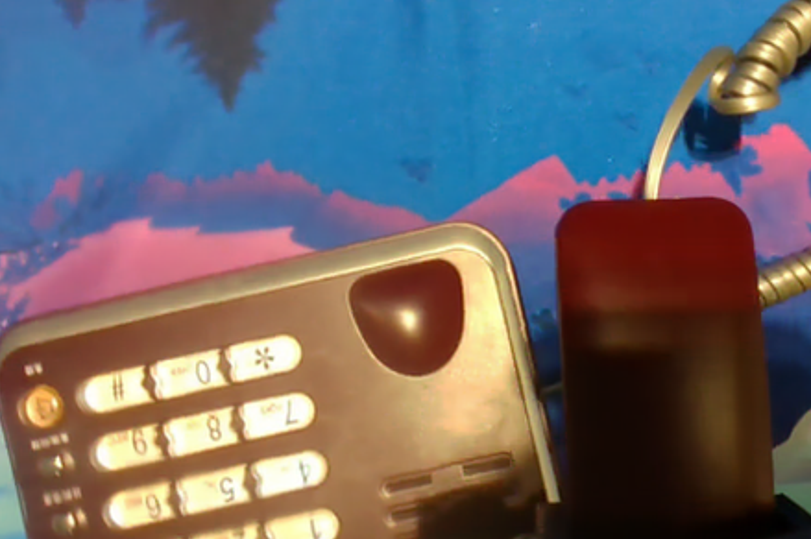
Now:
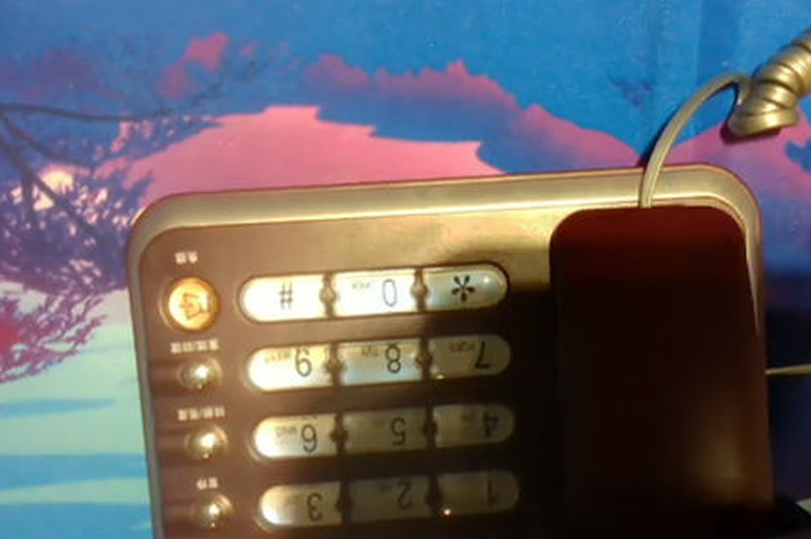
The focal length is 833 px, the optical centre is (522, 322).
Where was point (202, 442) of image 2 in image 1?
[66, 521]
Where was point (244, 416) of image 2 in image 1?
[97, 494]
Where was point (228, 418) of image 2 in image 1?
[84, 497]
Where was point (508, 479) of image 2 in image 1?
[329, 516]
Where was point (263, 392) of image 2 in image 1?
[110, 472]
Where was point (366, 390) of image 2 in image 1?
[194, 458]
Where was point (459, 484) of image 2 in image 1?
[285, 527]
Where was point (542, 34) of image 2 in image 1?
[329, 134]
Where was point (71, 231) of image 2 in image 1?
out of view
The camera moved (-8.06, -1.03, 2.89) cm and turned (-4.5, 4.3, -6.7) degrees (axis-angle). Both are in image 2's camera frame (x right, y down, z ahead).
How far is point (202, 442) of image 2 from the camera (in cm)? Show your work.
Same point in image 1: (66, 521)
Lens distortion: small
With the camera's turn undone = (66, 521) rotated by (4.5, -4.3, 6.7) degrees = (-29, 401)
Disparity in x = -29 - 202 = -231 px
Pixels from centre = -29 - 522 = -551 px
Depth = (focal length × move right - pixels from centre × move ahead) / disparity = (833 × (-8.06) - (-551) × 2.89) / (-231) = (-6713.98 - (-1592.39)) / (-231) = -5121.59 / (-231) = 22.2 cm
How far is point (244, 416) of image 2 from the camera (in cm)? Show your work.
Same point in image 1: (97, 494)
Lens distortion: small
With the camera's turn undone = (97, 494) rotated by (4.5, -4.3, 6.7) degrees = (6, 377)
Disparity in x = 6 - 244 = -238 px
Pixels from centre = 6 - 522 = -516 px
Depth = (focal length × move right - pixels from centre × move ahead) / disparity = (833 × (-8.06) - (-516) × 2.89) / (-238) = (-6713.98 - (-1491.24)) / (-238) = -5222.74 / (-238) = 21.9 cm
